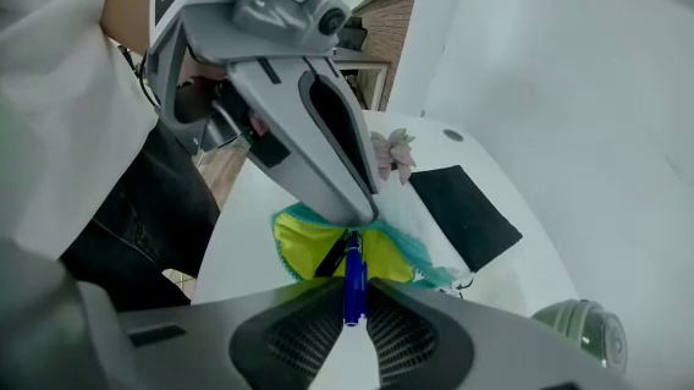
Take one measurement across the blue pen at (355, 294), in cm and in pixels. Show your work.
True span ≈ 5.1 cm
Edge pixels: (354, 326), (357, 236)
Span in pixels = sqrt((357 - 354)^2 + (326 - 236)^2) = 90 px
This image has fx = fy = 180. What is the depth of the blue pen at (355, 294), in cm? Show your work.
Depth = focal length * true span / span in pixels = 180 * 5.1 / 90 = 10.2 cm
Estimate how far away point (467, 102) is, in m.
0.571
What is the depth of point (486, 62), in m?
0.470
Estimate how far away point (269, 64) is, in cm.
8.5
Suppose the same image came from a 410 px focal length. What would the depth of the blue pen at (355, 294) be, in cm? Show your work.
Depth = focal length * true span / span in pixels = 410 * 5.1 / 90 = 23.2 cm
